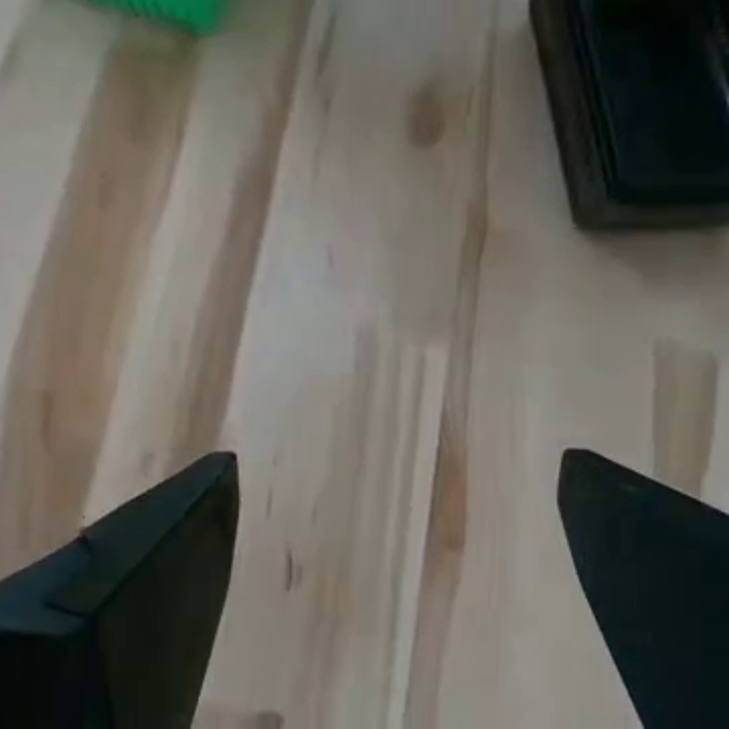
### Please state the horizontal and vertical adjustment that aligns the gripper's axis with the black basket @ (711, 104). Give it in cm.
Right: 17.6 centimetres, up: 7.0 centimetres.

### From the fingertips, how far forward (along the gripper axis) is the black basket @ (711, 104) (cm)?
26.6 centimetres.

